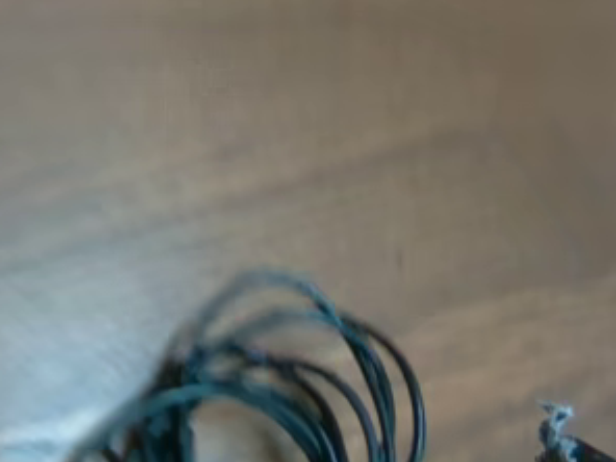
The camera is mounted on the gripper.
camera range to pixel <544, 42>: 53.6 centimeters
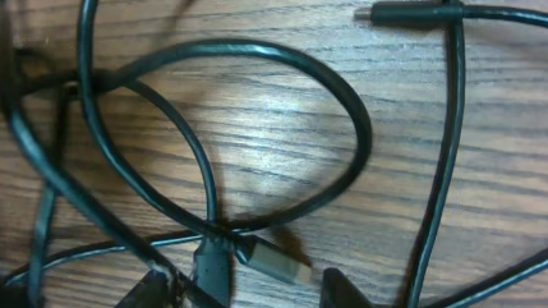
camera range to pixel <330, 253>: 16.4 centimeters
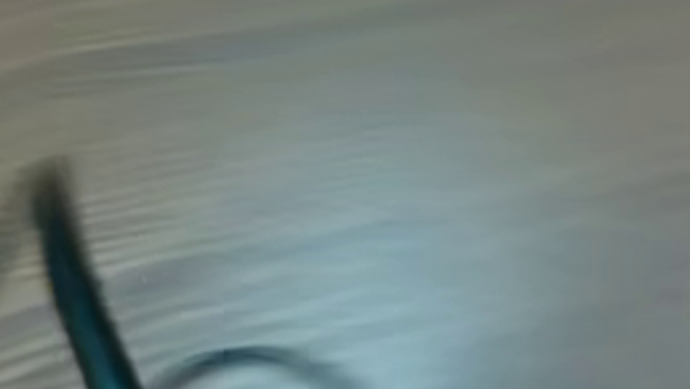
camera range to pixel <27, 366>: 33.3 centimeters
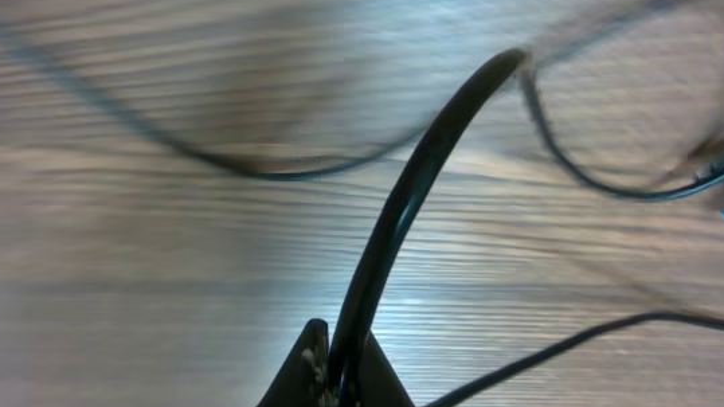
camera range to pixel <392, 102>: 20.4 centimeters
